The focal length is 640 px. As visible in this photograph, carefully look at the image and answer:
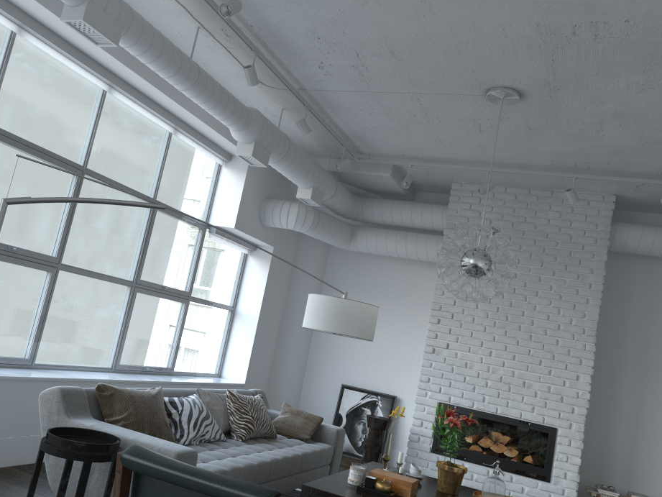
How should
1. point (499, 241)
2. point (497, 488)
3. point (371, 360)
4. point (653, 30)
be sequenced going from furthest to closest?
point (371, 360)
point (499, 241)
point (497, 488)
point (653, 30)

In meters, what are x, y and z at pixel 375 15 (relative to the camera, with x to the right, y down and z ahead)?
(0.28, -1.44, 3.93)

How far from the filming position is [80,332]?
22.3 meters

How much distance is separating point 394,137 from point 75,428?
3917 millimetres

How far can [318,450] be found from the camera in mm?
4920

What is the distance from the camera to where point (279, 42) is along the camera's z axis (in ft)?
14.9

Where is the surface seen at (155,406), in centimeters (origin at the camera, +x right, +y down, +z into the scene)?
(-108, 97, 391)

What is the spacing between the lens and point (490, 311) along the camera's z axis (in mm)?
6633

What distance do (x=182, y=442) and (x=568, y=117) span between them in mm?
3621

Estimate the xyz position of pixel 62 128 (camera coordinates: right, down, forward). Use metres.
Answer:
(-8.95, -3.99, 21.08)

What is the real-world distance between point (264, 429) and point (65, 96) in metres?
19.3

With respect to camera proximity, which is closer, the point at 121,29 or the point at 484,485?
the point at 121,29

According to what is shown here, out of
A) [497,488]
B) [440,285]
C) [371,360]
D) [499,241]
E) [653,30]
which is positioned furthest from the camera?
[371,360]

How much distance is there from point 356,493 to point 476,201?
404 centimetres

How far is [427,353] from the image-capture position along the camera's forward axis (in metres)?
6.79

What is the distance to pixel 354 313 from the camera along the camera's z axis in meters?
3.61

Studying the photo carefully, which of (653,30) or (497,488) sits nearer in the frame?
(653,30)

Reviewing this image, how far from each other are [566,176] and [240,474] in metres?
4.03

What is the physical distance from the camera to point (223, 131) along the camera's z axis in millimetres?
6097

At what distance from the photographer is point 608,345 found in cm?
672

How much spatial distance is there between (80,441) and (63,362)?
2022 cm

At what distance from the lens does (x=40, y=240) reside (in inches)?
802
